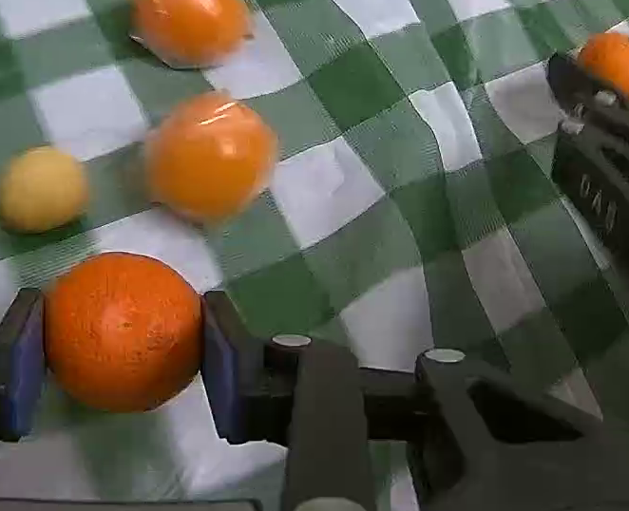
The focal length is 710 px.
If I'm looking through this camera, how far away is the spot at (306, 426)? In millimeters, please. 84
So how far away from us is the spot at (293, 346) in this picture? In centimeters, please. 10.8
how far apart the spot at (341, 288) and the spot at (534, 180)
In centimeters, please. 9.4
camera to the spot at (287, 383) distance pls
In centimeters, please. 10.5
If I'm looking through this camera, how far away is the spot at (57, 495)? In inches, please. 7.0
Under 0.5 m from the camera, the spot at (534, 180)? Yes
